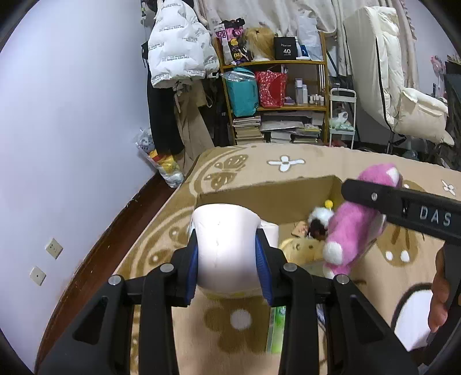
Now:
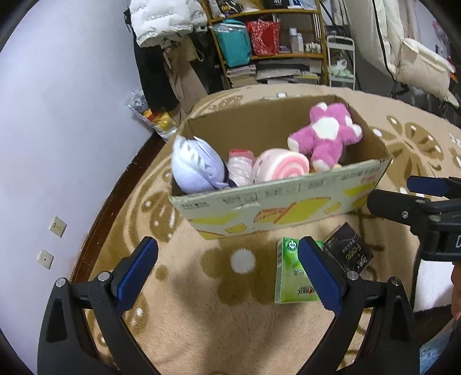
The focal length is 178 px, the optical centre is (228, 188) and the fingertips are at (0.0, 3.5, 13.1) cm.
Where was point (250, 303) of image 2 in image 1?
[245, 352]
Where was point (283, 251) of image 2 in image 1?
[275, 315]
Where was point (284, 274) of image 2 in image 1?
[275, 332]
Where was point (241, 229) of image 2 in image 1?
[241, 294]
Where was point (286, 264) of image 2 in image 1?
[277, 325]
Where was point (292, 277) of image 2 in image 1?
[281, 335]
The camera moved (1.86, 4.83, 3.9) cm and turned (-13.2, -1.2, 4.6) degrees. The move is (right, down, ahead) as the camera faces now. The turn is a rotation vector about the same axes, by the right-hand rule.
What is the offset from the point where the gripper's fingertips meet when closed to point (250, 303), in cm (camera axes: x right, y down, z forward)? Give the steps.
In image 1: (245, 352)
Lens distortion: too large to triangulate
Depth ≈ 17.8 cm
Right of the camera ≈ 2.6 cm
Down from the camera ≈ 13.6 cm
Offset = (right, down, depth) - fingertips = (2.6, 13.6, 17.8) - (0.0, 3.5, 13.1) = (2.6, 10.1, 4.7) cm
Between the fingers? no
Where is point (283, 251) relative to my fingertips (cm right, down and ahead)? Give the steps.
In image 1: (275, 315)
Lens distortion: too large to triangulate
Depth ≈ 18.1 cm
Right of the camera ≈ 6.0 cm
Down from the camera ≈ 7.0 cm
Offset = (right, down, depth) - fingertips = (6.0, 7.0, 18.1) - (0.0, 3.5, 13.1) = (6.0, 3.5, 5.0) cm
Between the fingers? no
